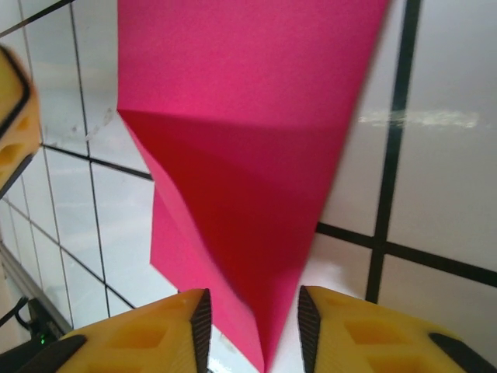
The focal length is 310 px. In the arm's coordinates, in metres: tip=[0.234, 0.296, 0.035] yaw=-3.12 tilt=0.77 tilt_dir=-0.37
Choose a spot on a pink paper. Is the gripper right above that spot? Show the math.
Pink paper: at (238, 91)
Where the gripper would land: (299, 275)
Gap right in the image ≈ -0.025 m
Gap up in the image ≈ 0.066 m
Image right, in the arm's axes = (cos(yaw), sin(yaw)) = (cos(-3.12), sin(-3.12)) = (-1.000, -0.022)
Image up, in the arm's axes = (-sin(yaw), cos(yaw)) = (0.022, -1.000)
Move = gap right × image right + gap up × image up = -0.025 × (-1.000, -0.022) + 0.066 × (0.022, -1.000) = (0.026, -0.065) m
New position = tip + move = (0.234, 0.296) + (0.026, -0.065) = (0.260, 0.231) m
Length of the move = √(0.026² + (-0.065)²) = 0.070 m
Lined up (within 0.02 m)? 0.070 ≥ 0.02, so no
